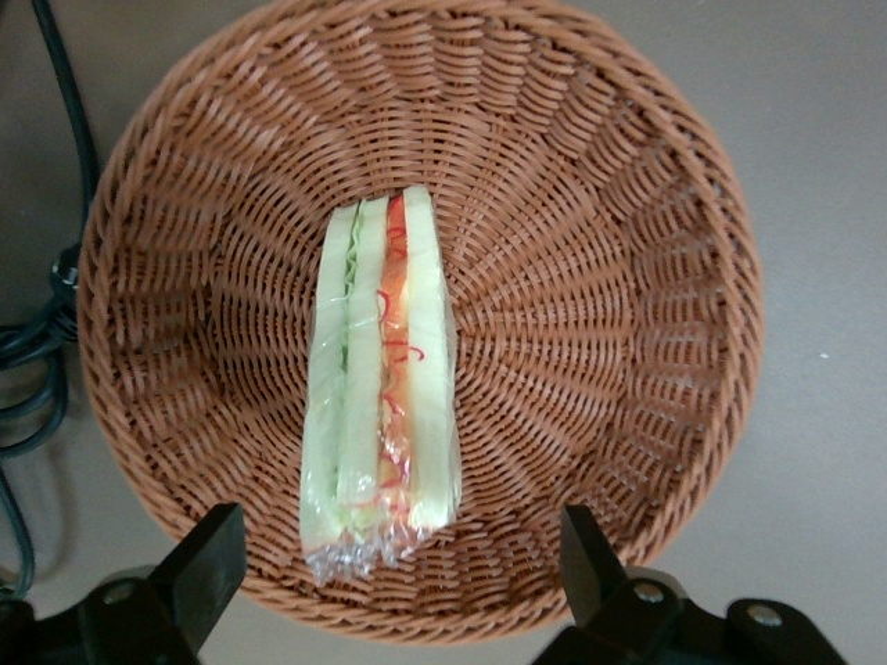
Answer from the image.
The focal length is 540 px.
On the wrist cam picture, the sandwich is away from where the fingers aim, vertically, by 33 millimeters up.
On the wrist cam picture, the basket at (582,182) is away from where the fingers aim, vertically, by 111 millimeters up.
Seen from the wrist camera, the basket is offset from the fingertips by 78 millimeters to the right.
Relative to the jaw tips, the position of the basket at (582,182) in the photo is higher.
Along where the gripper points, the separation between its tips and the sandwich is 21 millimeters.
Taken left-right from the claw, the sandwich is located 9 millimeters to the left.
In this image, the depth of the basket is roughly 257 millimeters.
